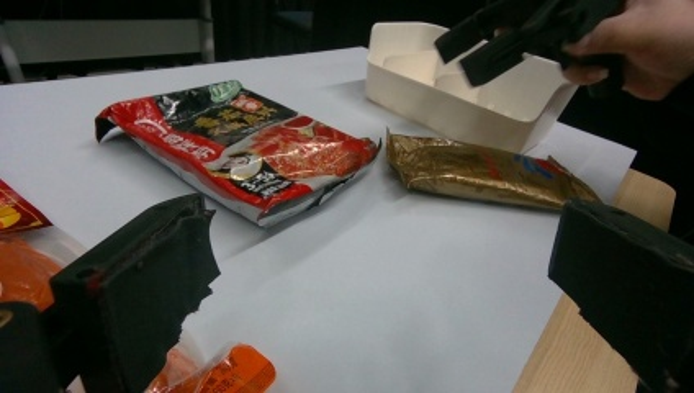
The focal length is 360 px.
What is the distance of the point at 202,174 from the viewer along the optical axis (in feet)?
0.792

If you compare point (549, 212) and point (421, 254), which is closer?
point (421, 254)

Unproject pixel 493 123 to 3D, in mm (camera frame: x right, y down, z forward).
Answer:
(151, -76, 365)

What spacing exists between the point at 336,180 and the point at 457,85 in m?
0.289

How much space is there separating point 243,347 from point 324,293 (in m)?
0.060

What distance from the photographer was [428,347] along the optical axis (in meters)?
0.192

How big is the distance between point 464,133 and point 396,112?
93mm

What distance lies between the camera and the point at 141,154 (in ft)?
0.972

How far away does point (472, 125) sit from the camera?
38.3 cm

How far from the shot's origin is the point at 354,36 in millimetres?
1423

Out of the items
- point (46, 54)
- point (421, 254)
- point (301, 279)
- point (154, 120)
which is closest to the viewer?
point (301, 279)

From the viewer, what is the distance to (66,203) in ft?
0.773

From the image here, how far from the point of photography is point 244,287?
0.205 meters

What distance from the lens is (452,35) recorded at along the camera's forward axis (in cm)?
31.9

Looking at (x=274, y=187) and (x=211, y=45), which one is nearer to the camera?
(x=274, y=187)

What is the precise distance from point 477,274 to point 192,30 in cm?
184.5

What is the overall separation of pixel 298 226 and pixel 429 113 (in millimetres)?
238

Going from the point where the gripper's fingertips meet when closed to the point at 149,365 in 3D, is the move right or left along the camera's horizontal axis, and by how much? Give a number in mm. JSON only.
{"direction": "left", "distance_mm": 47}

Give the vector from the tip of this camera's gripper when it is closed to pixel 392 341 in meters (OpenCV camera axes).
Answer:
(0.015, 0.070, 0.078)

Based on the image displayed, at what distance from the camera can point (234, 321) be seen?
0.186 metres

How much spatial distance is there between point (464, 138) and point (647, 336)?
0.354m

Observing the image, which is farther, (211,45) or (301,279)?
(211,45)

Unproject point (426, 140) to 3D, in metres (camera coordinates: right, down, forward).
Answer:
(0.076, -0.055, 0.342)

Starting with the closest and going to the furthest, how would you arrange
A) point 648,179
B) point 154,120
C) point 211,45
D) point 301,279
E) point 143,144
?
point 301,279 < point 143,144 < point 154,120 < point 648,179 < point 211,45

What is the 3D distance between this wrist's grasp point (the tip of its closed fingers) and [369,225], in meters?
0.156

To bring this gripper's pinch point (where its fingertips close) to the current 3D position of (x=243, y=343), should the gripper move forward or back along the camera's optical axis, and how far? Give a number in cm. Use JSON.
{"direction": "forward", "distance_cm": 6.5}

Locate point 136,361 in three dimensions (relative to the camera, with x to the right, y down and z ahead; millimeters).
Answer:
(-38, 29, 63)
